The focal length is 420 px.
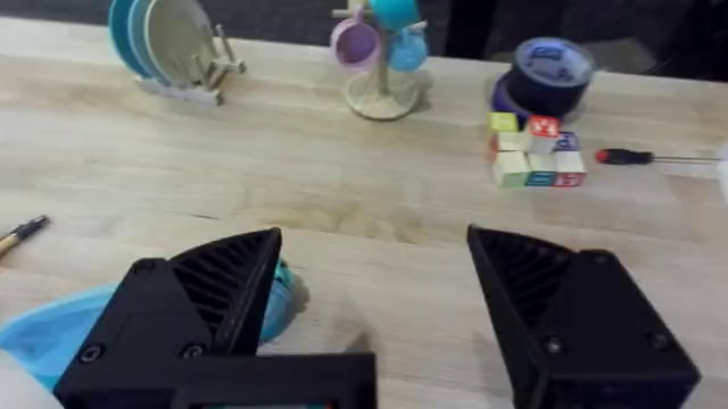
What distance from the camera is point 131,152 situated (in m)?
0.521

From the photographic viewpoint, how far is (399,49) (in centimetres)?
50.9

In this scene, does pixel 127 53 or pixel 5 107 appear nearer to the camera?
pixel 127 53

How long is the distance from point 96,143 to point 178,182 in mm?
135

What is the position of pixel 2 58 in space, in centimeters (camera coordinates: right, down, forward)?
(-54.9, -21.1, 62.3)

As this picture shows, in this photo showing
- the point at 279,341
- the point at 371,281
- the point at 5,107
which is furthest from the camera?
the point at 5,107

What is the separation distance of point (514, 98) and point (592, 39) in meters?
1.815

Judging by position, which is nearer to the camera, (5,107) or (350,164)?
(350,164)

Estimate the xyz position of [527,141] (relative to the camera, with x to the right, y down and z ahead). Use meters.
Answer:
(0.179, -0.065, 0.471)

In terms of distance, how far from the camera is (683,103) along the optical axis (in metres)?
0.562

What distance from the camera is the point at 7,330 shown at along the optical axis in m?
0.310

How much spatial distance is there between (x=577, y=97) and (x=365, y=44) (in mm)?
260

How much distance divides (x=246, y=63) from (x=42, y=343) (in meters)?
0.435

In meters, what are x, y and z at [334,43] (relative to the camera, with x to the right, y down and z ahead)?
(-0.039, -0.177, 0.475)

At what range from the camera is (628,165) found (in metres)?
0.504

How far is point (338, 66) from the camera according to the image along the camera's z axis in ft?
1.998

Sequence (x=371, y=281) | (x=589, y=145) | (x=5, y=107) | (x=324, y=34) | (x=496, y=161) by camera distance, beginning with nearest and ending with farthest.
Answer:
(x=371, y=281) → (x=496, y=161) → (x=589, y=145) → (x=5, y=107) → (x=324, y=34)

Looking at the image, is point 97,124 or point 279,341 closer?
point 279,341

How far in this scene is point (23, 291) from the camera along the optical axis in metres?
0.423

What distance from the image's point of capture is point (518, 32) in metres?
1.900

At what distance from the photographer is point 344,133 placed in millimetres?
536

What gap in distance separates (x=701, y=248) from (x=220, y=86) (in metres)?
0.620

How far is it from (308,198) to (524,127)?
0.929 ft
